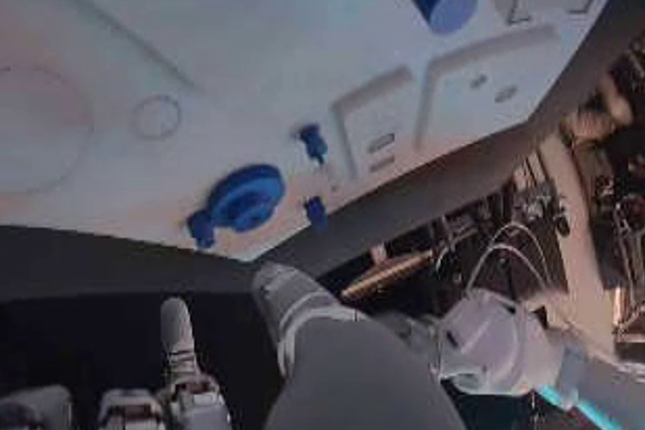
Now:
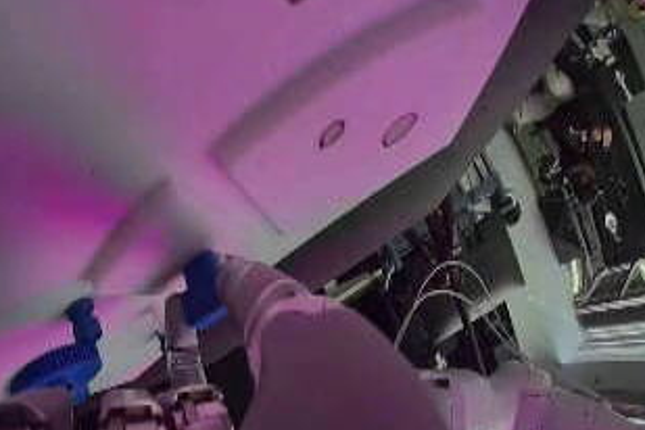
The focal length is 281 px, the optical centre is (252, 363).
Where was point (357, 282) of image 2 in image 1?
[405, 260]
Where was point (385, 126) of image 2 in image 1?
[498, 89]
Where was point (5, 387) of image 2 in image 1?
[214, 180]
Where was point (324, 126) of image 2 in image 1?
[476, 76]
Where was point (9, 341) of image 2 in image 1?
[267, 124]
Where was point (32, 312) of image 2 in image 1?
[298, 108]
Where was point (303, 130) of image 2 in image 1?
[468, 74]
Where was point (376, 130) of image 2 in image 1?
[494, 90]
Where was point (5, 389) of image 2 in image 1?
[211, 183]
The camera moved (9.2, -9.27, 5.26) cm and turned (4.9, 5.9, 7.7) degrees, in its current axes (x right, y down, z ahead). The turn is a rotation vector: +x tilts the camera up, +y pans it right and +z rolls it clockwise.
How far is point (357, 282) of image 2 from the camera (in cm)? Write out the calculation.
Match in image 1: (405, 260)
Lens distortion: too large to triangulate
Depth by eye ~ 145.9 cm
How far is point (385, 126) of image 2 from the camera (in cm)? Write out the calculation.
Match in image 1: (498, 89)
Lens distortion: too large to triangulate
Depth by eye ~ 11.2 cm
